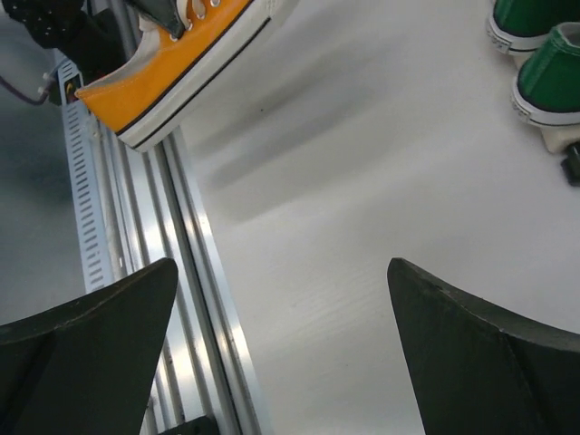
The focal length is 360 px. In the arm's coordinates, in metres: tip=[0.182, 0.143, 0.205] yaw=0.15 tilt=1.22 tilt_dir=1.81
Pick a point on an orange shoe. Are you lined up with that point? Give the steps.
Orange shoe: at (143, 99)
Where the gripper would land, going straight down: (336, 311)
Error right in the picture ≈ -0.144 m
Error up in the picture ≈ 0.170 m
Picture right, in the arm's axes = (cos(yaw), sin(yaw)) = (cos(0.15), sin(0.15)) = (0.989, 0.149)
Picture up, in the arm's axes = (-sin(yaw), cos(yaw)) = (-0.149, 0.989)
Move = error right × picture right + error up × picture up = -0.144 × (0.989, 0.149) + 0.170 × (-0.149, 0.989) = (-0.168, 0.147) m
Target = tip + move = (0.182, 0.143) + (-0.168, 0.147) = (0.014, 0.290) m
Length of the move = √((-0.168)² + 0.147²) = 0.223 m
Lined up (within 0.02 m)? 0.223 ≥ 0.02, so no
